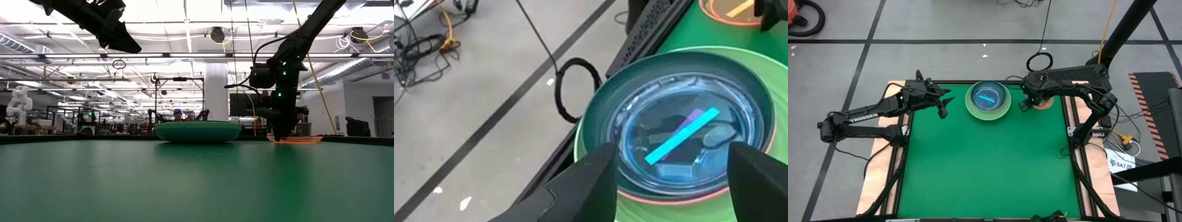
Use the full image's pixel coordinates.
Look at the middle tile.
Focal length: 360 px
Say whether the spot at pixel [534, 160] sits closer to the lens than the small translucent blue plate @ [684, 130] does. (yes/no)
No.
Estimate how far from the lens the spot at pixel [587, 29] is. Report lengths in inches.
Close to 87 inches.
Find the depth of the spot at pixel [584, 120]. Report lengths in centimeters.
Depth: 39 centimeters.
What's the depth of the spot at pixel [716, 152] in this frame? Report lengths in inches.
Estimated at 13 inches.
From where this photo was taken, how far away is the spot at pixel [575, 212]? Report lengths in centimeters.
It's about 7 centimeters away.
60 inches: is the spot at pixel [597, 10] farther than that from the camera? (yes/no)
Yes.
